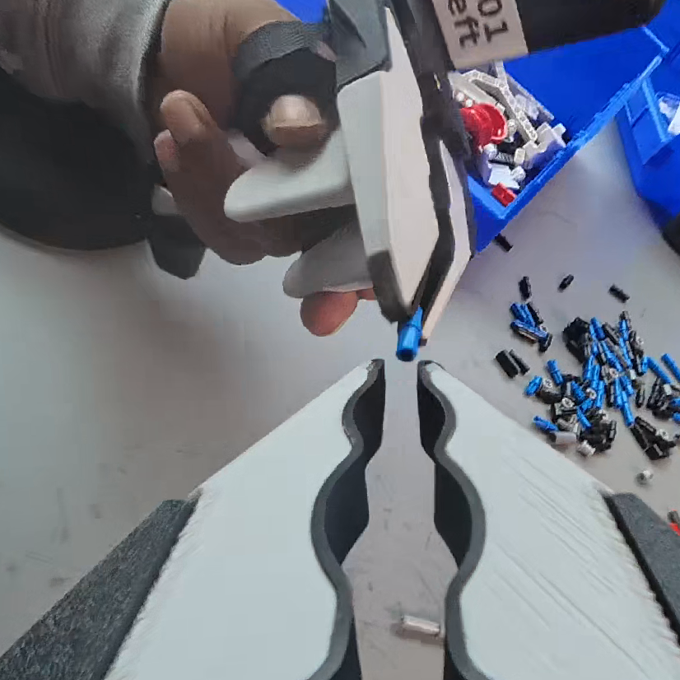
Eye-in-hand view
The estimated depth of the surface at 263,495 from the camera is 9.5 cm.
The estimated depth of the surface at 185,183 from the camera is 24.4 cm.
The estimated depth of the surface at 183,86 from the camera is 26.9 cm.
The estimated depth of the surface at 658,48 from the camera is 54.9 cm.
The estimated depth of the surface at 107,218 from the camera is 30.8 cm.
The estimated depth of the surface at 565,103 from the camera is 60.9 cm.
